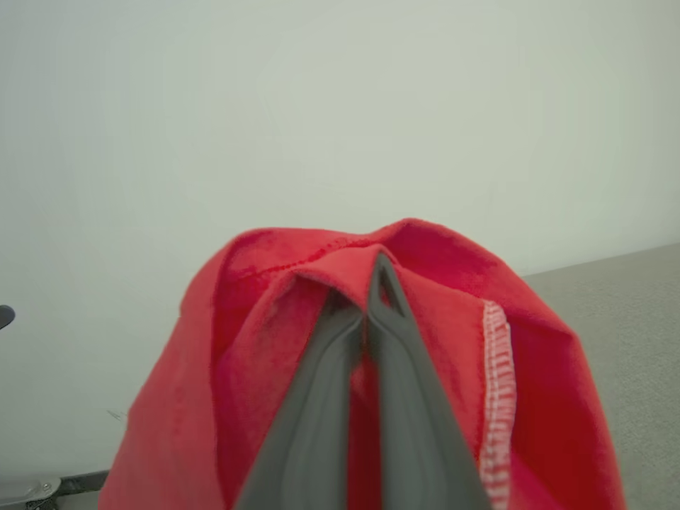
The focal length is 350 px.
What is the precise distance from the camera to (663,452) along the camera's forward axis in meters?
0.249

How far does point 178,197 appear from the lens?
568 millimetres

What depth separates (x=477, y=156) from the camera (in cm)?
59.0

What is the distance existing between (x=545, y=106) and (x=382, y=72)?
0.283m

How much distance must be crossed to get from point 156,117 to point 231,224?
0.634 feet

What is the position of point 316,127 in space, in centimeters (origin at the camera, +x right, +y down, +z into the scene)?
(-3.4, -20.2, 55.0)

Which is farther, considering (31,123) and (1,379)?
(1,379)

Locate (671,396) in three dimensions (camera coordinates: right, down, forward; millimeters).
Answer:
(292, 125, 293)

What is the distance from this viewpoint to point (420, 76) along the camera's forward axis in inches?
21.18

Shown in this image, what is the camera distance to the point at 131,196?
22.02 inches

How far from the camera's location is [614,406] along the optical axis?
0.969ft

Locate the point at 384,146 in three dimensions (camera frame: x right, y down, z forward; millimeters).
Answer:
(74, -179, 570)

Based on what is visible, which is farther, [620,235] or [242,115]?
[620,235]

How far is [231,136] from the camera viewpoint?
543mm

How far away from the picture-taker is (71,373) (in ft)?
2.131

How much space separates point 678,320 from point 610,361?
13.0cm

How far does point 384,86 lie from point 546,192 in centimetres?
35.1

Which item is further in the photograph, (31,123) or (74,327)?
(74,327)

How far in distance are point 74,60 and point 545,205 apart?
0.791 metres

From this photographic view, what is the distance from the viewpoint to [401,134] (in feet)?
1.858

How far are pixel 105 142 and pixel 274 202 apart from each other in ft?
0.869
